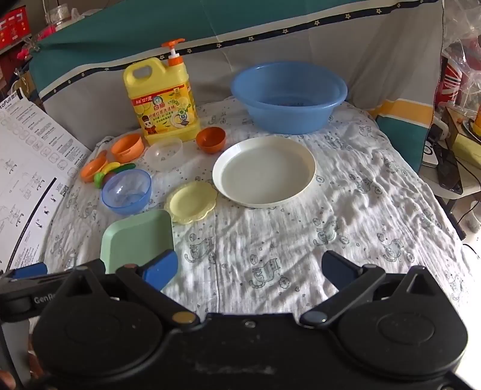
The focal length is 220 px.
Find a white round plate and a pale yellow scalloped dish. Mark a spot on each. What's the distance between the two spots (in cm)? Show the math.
White round plate: pixel (259, 172), depth ~ 41.9 cm
Pale yellow scalloped dish: pixel (191, 202), depth ~ 39.1 cm
Offset in the image plane ~ 13.5 cm
Depth offset = 41.9 - 39.1 = 2.8 cm
Straight-line distance = sqrt(offset in the image plane**2 + depth offset**2) = sqrt(13.5**2 + 2.8**2) = 13.8 cm
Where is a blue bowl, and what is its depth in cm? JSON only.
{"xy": [288, 96], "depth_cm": 59.5}
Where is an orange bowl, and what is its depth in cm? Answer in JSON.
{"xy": [211, 140], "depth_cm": 48.8}
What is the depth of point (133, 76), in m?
0.421
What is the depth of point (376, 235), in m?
0.292
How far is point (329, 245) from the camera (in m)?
0.294
